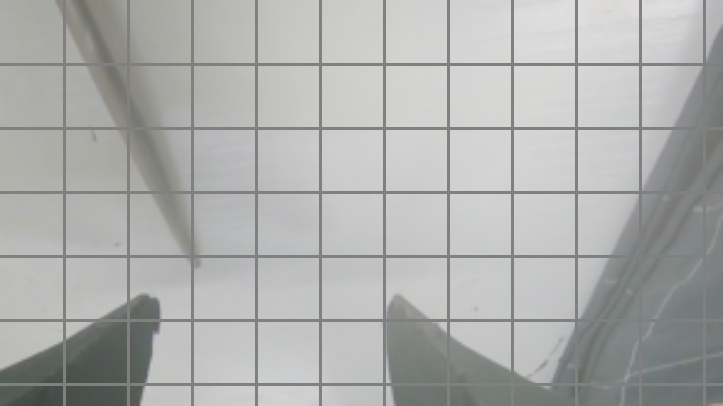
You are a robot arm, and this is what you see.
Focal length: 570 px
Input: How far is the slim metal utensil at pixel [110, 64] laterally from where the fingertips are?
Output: 3.2 cm to the left
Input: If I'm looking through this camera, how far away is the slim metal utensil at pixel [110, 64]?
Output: 12.0 cm
